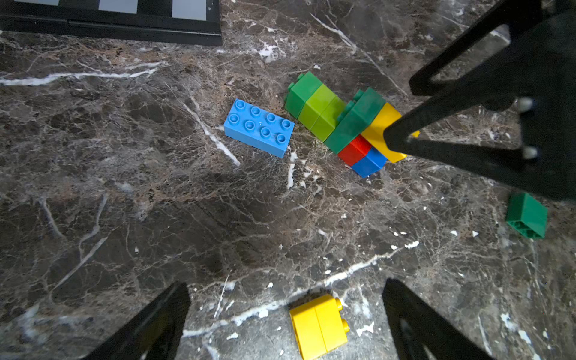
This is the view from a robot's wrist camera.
**Question:** Still short of the blue brick at (253, 125) after the jaws advance 53 millimetres straight ahead? (yes/no)
**Answer:** Yes

**Question:** Still short of the yellow brick at (388, 114) after the jaws advance 60 millimetres straight ahead? (yes/no)
**Answer:** Yes

**Question:** left/right + up/down from the tool axis to the yellow brick at (388, 114)
**Answer:** 91 millimetres to the right, 53 millimetres up

**Question:** Relative to the gripper, is the blue brick at (253, 125) on the left? (yes/no)
**Answer:** Yes

